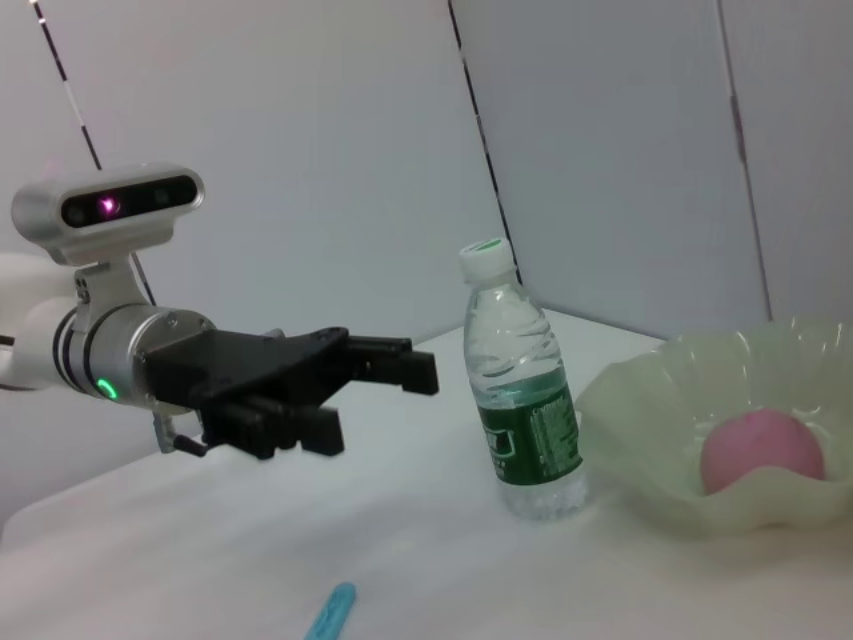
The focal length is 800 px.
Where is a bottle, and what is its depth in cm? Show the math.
Location: (516, 374)
Edge pixels: (484, 241), (551, 517)
Span in the image = √((551 - 484)² + (517 - 241)²) = 284 px
Physical span ≈ 17.7 cm
Distance from the camera = focal length · physical span / span in the image = 800 · 17.7 / 284 = 49.9 cm
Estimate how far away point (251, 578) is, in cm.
54.4
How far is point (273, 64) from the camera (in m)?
0.815
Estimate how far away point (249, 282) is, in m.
0.845
